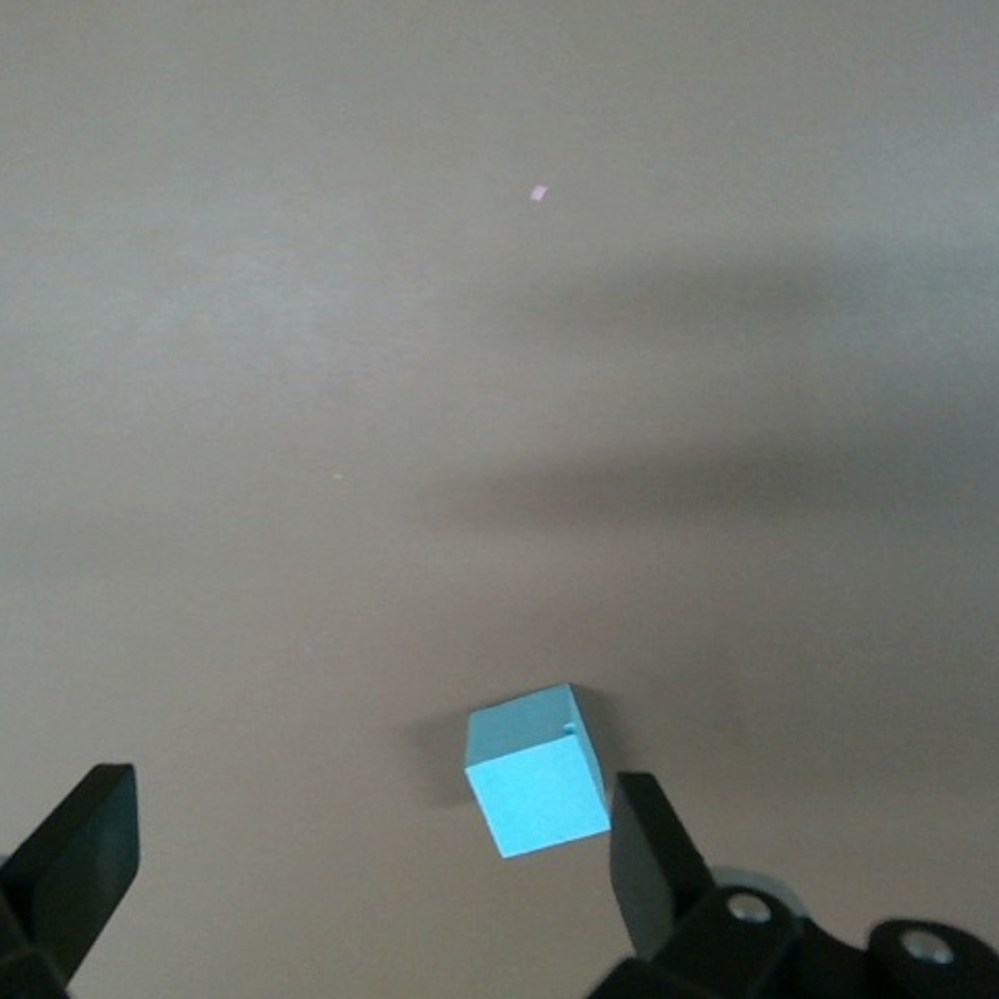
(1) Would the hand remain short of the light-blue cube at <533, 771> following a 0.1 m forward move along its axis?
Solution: Yes.
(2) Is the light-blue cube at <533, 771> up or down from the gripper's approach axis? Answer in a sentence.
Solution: In the gripper's frame, the vertical direction toward the light-blue cube at <533, 771> is down.
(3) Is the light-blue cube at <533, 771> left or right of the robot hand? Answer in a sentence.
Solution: The light-blue cube at <533, 771> is positioned to the gripper's right.
